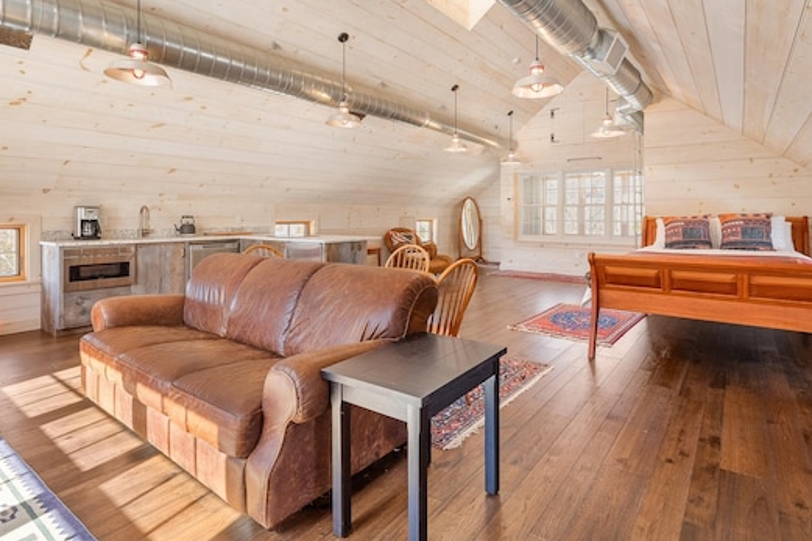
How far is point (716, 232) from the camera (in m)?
5.061
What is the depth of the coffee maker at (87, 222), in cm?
466.8
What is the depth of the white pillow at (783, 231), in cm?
469.9
